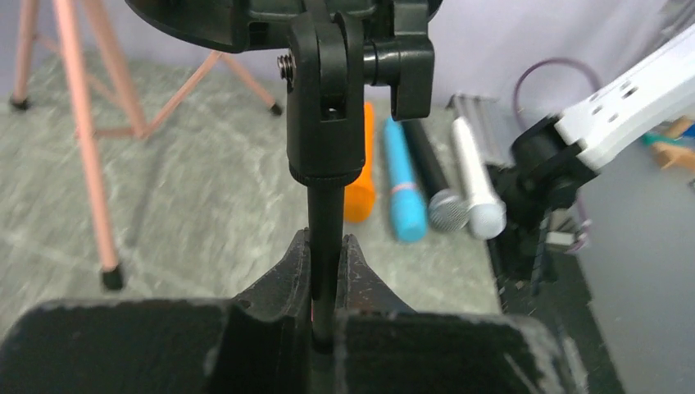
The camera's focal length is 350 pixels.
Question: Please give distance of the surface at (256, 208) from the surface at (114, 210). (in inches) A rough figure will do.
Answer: 7 inches

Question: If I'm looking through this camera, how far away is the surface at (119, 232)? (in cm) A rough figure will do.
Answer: 40 centimetres

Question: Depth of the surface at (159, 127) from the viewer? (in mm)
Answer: 519 millimetres

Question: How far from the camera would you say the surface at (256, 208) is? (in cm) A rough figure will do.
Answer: 45 centimetres

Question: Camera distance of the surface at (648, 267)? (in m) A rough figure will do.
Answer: 0.49 metres

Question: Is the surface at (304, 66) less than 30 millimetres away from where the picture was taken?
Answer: no

